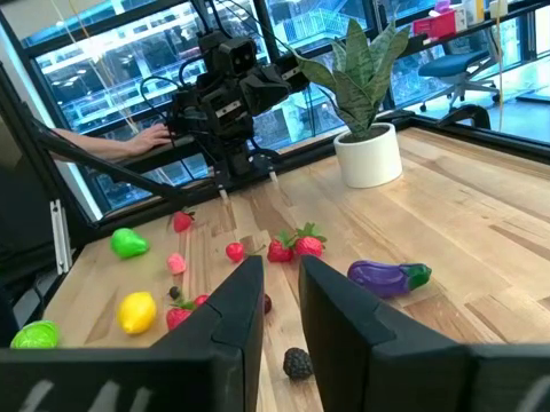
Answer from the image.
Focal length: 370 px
If a gradient fades the image to black at its top edge, which of the lemon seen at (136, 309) or the strawberry seen at (182, 218) would be dimmed more?
=> the strawberry
The strawberry seen at (182, 218) is not as close as the purple eggplant to which side edge of the photo, left or right?
=> right
With only the camera's flash as light, would the purple eggplant receive less flash light than the strawberry seen at (182, 218)?
=> no
In the camera image, the lemon is absent from which side of the purple eggplant: right or left?
=> right
Consider two claims. First: the purple eggplant is farther from the lens than the strawberry seen at (182, 218). Second: the strawberry seen at (182, 218) is farther from the lens than the purple eggplant. Which one is wrong, the first claim or the second claim?
=> the first claim
